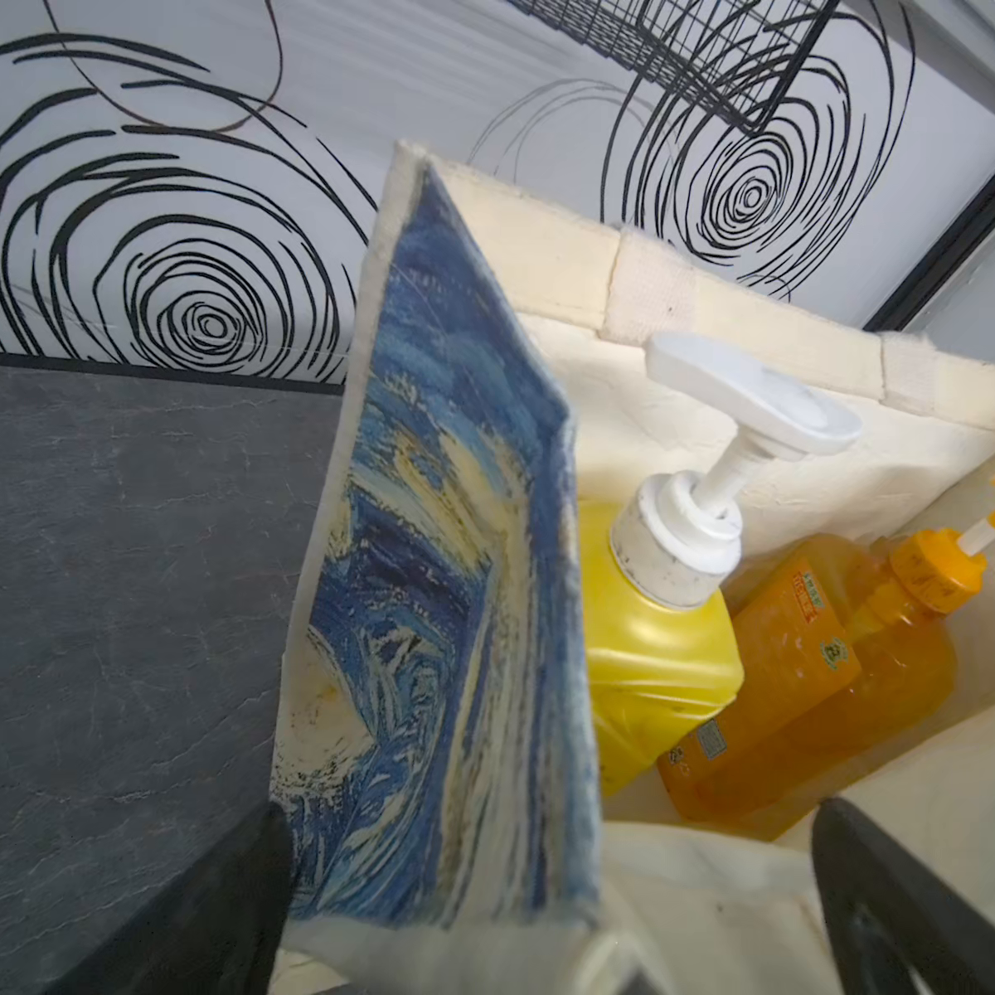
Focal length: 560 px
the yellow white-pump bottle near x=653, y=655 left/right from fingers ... Right by 0.030 m.
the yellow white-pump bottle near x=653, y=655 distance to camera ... 0.161 m.
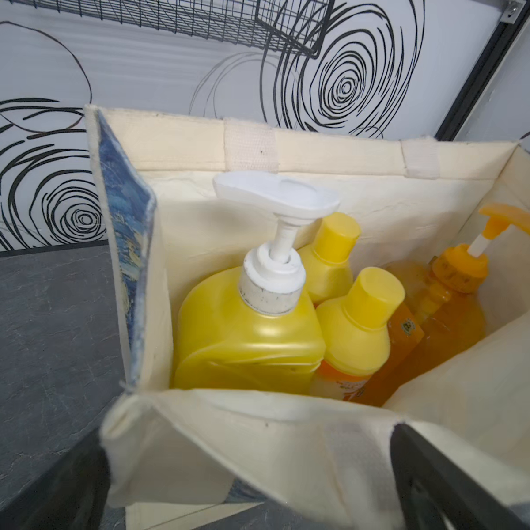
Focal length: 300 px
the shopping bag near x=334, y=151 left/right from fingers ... Right by 0.065 m.
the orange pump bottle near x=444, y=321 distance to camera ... 0.252 m.
